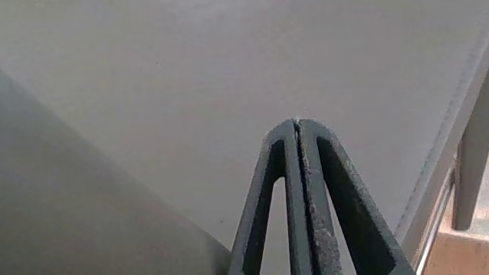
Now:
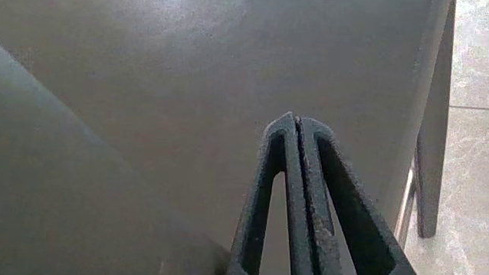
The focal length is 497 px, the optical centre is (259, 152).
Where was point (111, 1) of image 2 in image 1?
out of view
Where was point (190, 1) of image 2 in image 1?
out of view
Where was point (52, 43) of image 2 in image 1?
out of view
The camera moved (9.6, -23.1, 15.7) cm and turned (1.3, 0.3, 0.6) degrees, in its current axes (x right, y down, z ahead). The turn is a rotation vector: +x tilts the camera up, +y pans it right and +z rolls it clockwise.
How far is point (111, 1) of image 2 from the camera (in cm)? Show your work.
Same point in image 1: out of view, so can't triangulate
Depth by eye ≈ 35.5 cm
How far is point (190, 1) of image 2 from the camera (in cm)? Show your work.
Same point in image 1: out of view, so can't triangulate
Depth by eye ≈ 33.5 cm
